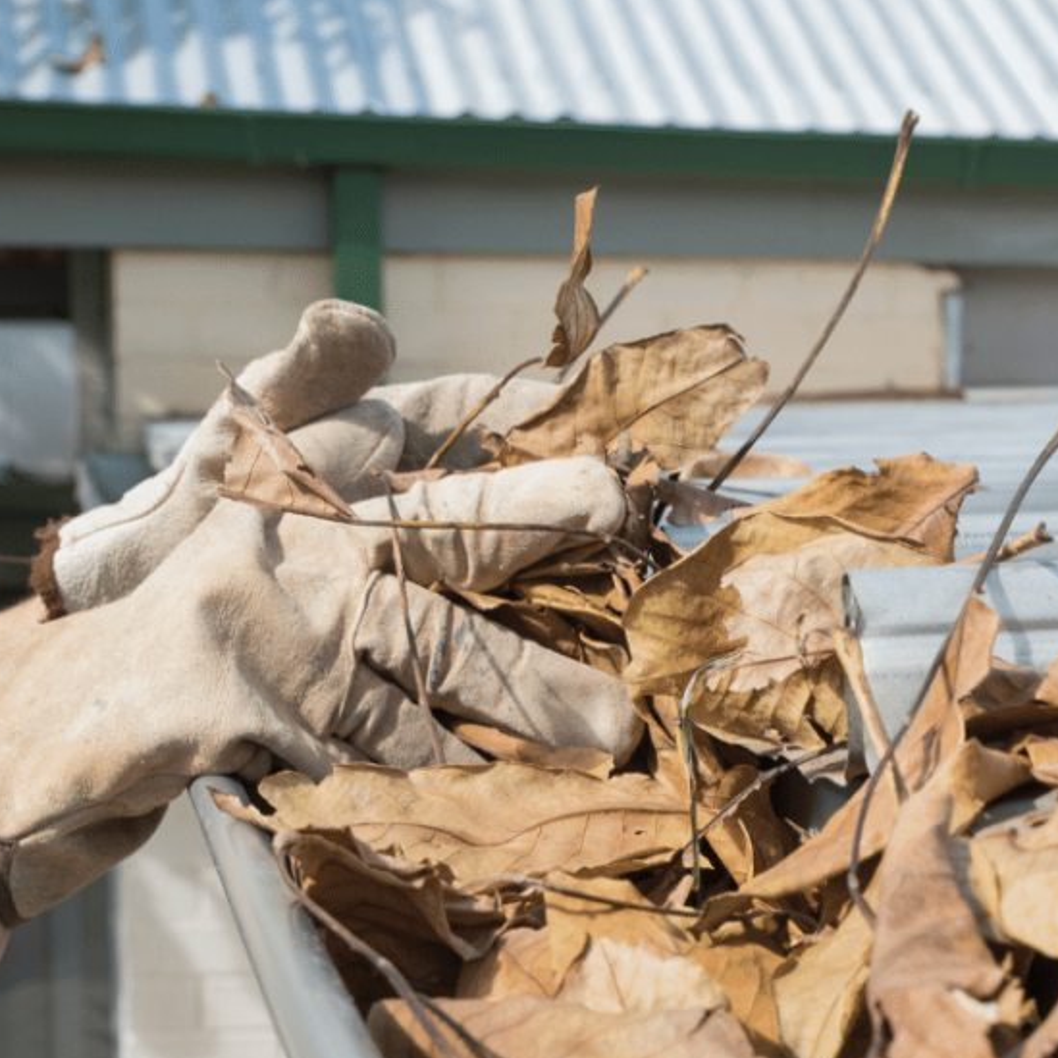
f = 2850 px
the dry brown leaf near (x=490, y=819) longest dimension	11.6 cm
